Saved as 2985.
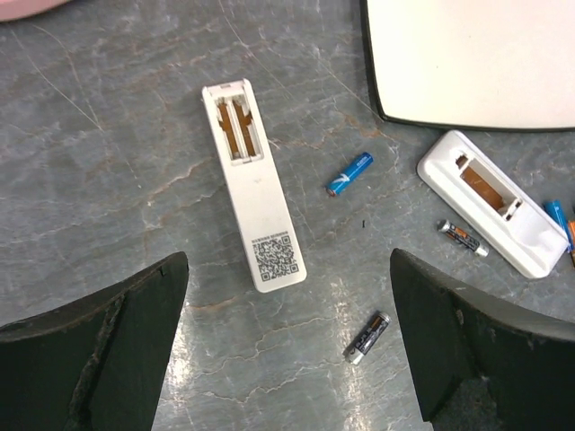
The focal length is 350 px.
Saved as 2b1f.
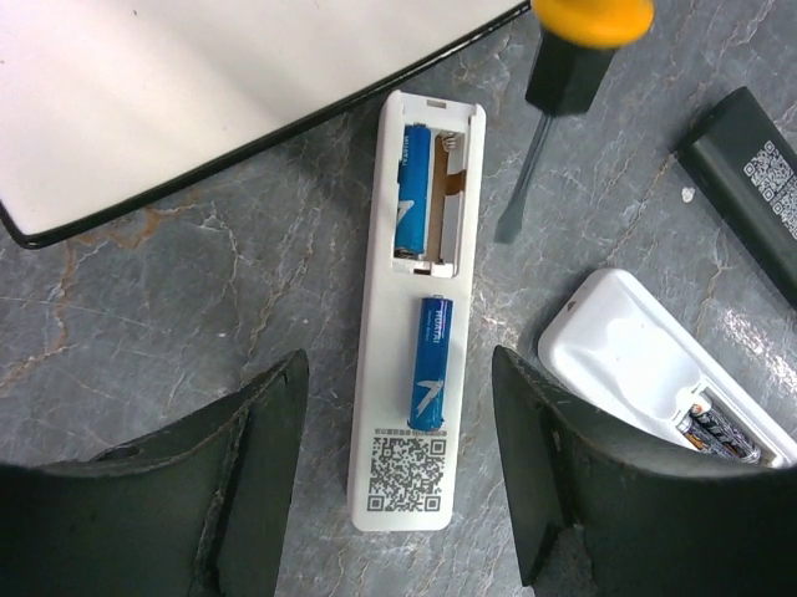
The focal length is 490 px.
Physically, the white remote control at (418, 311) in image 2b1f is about 14.8 centimeters in length.
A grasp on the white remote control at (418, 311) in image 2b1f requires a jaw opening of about 3.6 centimeters.
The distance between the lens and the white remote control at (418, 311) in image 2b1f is 16.4 centimeters.
